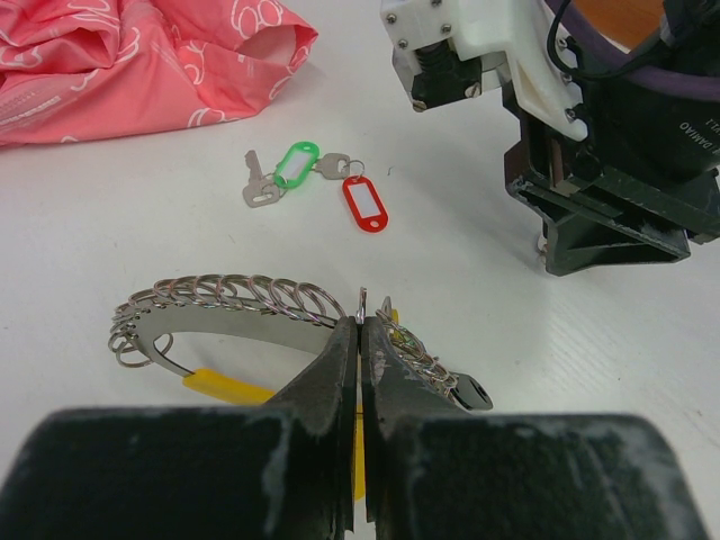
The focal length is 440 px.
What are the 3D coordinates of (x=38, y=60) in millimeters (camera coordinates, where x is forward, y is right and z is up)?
(285, -216, 137)

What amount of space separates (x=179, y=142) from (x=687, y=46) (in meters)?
0.30

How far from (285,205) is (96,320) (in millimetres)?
133

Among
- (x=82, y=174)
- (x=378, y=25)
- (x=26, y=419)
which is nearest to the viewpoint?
(x=26, y=419)

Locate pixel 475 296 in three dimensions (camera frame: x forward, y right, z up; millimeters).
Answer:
(271, 67, -17)

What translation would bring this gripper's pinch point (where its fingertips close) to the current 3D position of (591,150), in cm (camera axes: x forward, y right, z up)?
(1.1, 8.5, 6.3)

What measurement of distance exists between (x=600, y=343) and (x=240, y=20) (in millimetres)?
324

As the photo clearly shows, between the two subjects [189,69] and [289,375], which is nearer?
[289,375]

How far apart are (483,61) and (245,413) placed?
0.534 ft

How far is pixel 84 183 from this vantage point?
299mm

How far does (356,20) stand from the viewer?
0.41 meters

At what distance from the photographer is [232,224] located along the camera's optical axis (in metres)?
0.29

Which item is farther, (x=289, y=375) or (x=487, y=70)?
(x=289, y=375)

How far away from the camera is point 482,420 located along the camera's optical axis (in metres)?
0.03

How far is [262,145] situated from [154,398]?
19.0cm

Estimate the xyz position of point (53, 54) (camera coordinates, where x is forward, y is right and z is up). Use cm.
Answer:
(28.7, -20.7, 14.2)

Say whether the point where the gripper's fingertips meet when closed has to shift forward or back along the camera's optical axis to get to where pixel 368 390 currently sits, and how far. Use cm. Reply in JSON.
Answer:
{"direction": "back", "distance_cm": 6.3}

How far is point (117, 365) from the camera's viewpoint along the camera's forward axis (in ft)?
0.78

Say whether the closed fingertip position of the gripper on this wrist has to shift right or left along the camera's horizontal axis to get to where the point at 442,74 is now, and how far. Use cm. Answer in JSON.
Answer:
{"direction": "right", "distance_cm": 3.0}

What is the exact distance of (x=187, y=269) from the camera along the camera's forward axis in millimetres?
270

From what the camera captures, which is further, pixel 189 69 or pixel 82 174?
pixel 189 69

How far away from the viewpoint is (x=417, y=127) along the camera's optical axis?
1.127 ft

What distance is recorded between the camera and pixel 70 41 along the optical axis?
0.29 m

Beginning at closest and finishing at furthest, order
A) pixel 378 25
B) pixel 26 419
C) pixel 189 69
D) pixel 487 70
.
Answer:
pixel 487 70 < pixel 26 419 < pixel 189 69 < pixel 378 25

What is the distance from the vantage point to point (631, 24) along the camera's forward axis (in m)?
0.40

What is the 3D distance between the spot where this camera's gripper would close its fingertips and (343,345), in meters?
0.04

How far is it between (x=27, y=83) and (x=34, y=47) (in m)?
0.02
